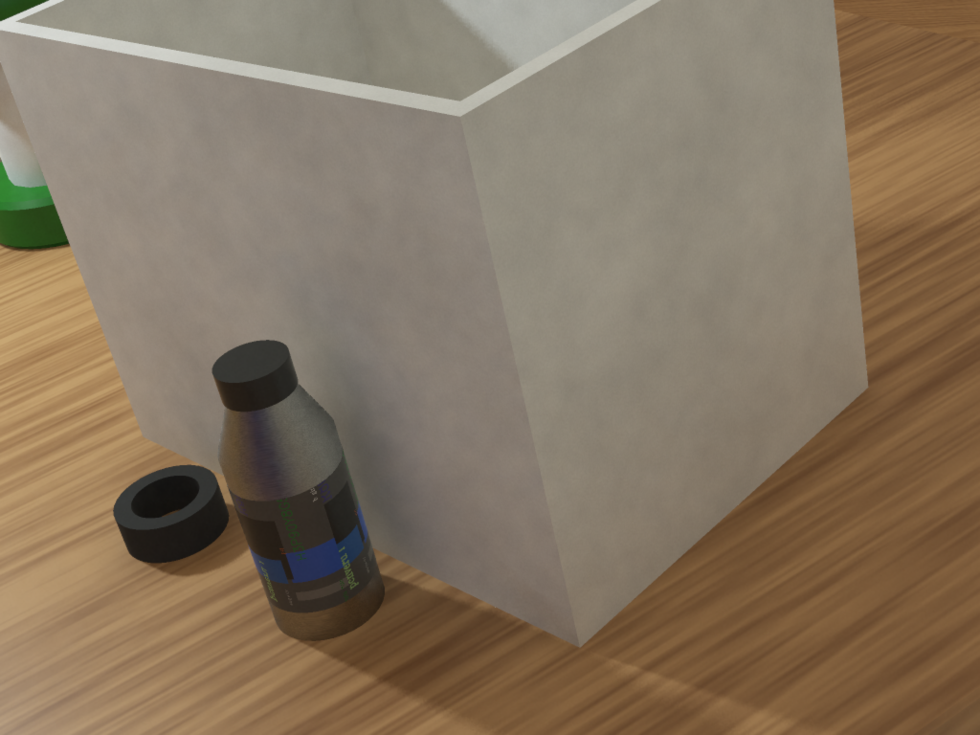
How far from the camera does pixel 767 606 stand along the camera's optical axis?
1.944 ft

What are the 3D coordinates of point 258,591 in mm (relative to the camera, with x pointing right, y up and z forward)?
(-99, -96, 664)

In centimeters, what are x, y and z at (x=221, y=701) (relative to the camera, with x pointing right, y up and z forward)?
(-10.5, -13.1, 60.9)

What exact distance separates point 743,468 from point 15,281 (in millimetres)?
544

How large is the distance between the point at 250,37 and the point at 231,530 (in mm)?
246

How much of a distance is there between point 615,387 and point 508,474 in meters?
0.051

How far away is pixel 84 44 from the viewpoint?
2.069ft

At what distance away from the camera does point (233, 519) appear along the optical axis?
2.345 feet

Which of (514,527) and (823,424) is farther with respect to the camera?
(823,424)

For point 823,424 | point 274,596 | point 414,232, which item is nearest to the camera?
point 414,232

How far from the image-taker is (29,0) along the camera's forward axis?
0.965 m

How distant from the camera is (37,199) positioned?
1.010 meters

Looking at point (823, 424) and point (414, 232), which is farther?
point (823, 424)

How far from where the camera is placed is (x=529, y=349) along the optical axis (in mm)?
532

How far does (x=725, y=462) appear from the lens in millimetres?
635

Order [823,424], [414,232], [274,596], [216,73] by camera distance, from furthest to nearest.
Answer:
[823,424], [274,596], [216,73], [414,232]

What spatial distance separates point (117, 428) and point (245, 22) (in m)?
0.218

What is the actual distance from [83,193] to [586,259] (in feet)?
0.887

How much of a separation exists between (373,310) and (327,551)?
0.331ft

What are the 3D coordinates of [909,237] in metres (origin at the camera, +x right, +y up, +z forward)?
(0.218, 0.067, 0.810)

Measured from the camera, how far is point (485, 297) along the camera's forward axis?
1.710 ft

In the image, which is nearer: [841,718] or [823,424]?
[841,718]

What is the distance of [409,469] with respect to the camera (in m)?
0.617
